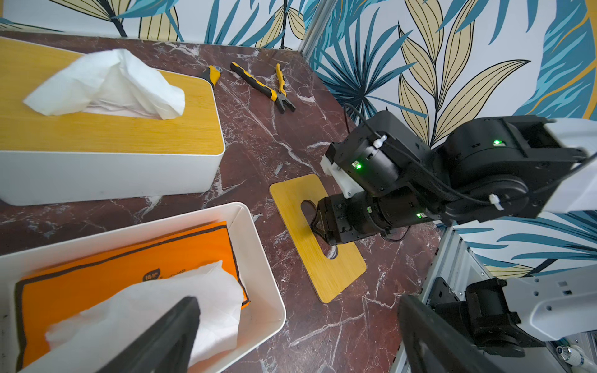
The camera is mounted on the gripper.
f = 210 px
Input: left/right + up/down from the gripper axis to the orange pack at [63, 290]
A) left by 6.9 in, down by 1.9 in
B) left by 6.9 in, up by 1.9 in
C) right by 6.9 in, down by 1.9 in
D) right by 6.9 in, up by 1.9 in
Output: A)
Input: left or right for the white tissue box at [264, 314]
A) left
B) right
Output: A)
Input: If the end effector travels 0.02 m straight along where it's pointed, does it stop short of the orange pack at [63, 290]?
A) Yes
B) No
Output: A)
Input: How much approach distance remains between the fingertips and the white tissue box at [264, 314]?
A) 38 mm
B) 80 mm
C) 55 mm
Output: B)
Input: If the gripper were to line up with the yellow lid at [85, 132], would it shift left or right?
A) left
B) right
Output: A)
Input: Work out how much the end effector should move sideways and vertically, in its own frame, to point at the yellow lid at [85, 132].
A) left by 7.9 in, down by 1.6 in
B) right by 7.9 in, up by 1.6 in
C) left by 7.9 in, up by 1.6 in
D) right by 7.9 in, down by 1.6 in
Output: C)
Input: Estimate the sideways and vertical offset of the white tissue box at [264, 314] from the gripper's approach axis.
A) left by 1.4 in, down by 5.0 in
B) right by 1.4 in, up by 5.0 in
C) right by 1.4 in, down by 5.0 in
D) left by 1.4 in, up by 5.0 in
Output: A)
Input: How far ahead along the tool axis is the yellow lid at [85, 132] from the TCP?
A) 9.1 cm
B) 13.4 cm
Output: B)
